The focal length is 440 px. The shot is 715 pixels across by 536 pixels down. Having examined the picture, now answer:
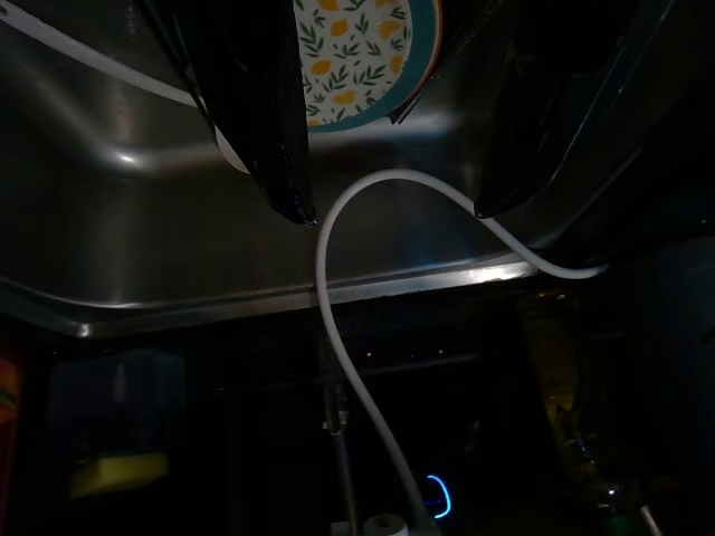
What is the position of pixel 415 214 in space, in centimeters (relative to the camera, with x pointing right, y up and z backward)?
(6.5, 7.0, -50.7)

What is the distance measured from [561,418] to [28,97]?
0.616 metres

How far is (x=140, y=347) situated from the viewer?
49.5cm

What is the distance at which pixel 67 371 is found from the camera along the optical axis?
0.484m

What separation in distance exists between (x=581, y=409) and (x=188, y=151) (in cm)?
53.2

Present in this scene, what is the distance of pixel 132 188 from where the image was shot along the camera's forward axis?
0.483m

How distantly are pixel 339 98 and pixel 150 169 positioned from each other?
0.754 ft

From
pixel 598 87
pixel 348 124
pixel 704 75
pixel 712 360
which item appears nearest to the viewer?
pixel 598 87

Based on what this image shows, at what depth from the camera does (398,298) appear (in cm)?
50.2

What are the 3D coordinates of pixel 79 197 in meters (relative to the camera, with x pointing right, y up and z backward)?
(-0.279, 0.079, -0.439)

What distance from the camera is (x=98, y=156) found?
1.500ft

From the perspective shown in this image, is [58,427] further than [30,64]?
Yes

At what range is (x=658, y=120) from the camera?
295 mm

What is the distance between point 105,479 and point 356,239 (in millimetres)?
360

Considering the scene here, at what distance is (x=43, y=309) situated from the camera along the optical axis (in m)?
0.411

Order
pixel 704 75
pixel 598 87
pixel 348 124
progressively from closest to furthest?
pixel 598 87 < pixel 704 75 < pixel 348 124

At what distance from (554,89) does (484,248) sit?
0.434 metres

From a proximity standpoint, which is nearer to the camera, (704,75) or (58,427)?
(704,75)

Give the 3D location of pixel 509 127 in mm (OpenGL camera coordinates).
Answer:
(30, 29, -87)

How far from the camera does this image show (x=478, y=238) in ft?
1.623

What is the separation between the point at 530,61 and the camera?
75 mm

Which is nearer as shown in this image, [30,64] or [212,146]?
[30,64]

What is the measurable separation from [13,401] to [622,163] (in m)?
0.573
